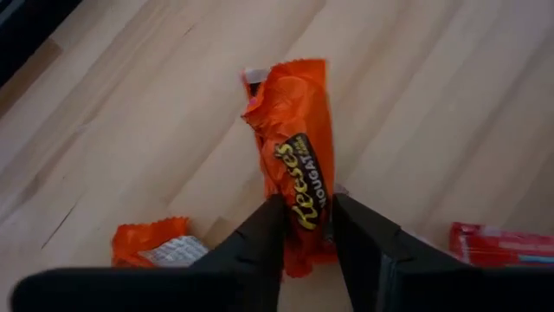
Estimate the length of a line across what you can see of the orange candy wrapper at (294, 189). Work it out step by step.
Real size ≈ 7.5 cm
Edges: (281, 63), (303, 275)
Apparent size = √((303 - 281)² + (275 - 63)²) = 213 px
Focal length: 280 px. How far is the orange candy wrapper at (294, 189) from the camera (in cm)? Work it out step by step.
Distance from the camera = focal length × real size / apparent size = 280 × 7.5 / 213 = 9.9 cm
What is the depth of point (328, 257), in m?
0.10
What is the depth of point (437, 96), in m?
0.12
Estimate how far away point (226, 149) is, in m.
0.13
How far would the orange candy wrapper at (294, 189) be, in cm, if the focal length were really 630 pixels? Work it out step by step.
Distance from the camera = focal length × real size / apparent size = 630 × 7.5 / 213 = 22.2 cm
